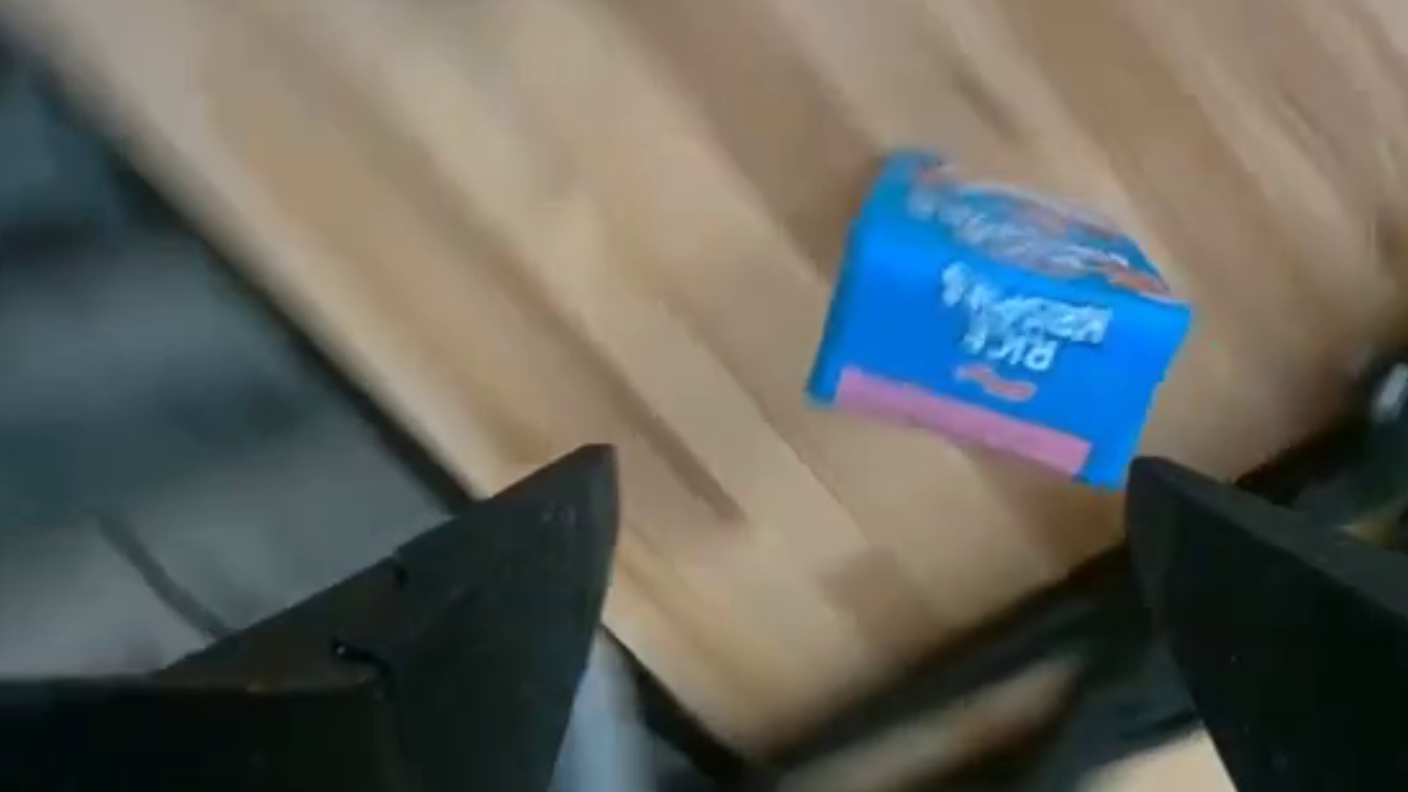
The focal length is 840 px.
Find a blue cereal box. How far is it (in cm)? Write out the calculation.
Position in the image: (998, 326)
Edges: (843, 269), (1170, 368)
Size in the image = sqrt((1170 - 843)^2 + (368 - 269)^2) = 342 px
Actual size: about 6.9 cm
Distance from the camera = focal length * actual size / size in the image = 840 * 6.9 / 342 = 16.9 cm
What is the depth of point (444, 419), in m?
0.36
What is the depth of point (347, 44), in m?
0.31
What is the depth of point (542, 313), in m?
0.33
